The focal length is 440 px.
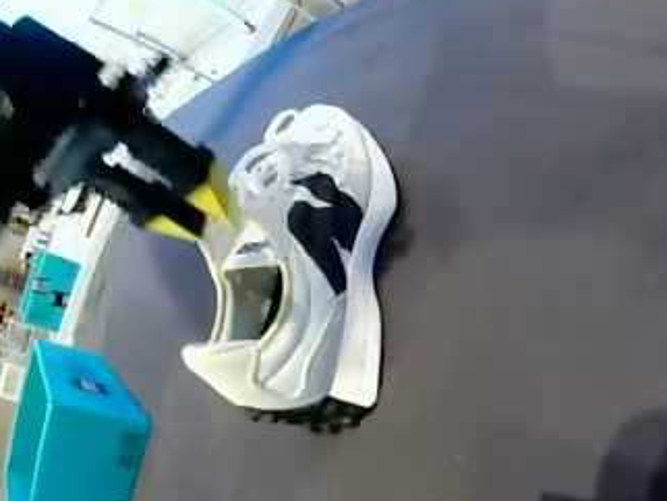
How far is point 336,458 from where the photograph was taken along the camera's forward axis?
28.3cm

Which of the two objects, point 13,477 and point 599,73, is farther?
point 13,477

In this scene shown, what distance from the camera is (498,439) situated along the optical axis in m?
0.215

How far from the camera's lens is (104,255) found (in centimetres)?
102.1

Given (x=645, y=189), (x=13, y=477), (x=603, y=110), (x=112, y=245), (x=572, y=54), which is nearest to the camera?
(x=645, y=189)

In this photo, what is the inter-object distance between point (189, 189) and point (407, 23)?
1.194ft

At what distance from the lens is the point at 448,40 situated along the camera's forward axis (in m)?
0.397

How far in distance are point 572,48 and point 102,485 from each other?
683mm

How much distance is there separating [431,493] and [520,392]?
0.080 meters

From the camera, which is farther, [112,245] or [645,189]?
[112,245]

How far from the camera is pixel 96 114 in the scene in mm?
183

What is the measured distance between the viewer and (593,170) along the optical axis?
24.3 centimetres

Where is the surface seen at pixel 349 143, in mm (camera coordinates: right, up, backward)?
(13, 87, -348)

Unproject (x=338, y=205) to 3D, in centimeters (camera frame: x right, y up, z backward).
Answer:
(0.4, 3.3, -32.3)

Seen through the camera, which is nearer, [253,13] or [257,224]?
[257,224]

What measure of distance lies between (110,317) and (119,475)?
1.326 ft

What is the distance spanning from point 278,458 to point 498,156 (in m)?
0.289

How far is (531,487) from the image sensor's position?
188 millimetres

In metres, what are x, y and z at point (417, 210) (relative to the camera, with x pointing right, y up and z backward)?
(0.064, 0.032, -0.334)

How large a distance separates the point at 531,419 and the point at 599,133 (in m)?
0.190

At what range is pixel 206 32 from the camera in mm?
3656

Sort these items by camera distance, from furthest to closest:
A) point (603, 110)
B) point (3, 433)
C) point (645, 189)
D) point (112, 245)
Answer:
point (3, 433) > point (112, 245) > point (603, 110) > point (645, 189)

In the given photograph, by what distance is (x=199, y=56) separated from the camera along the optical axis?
12.697ft
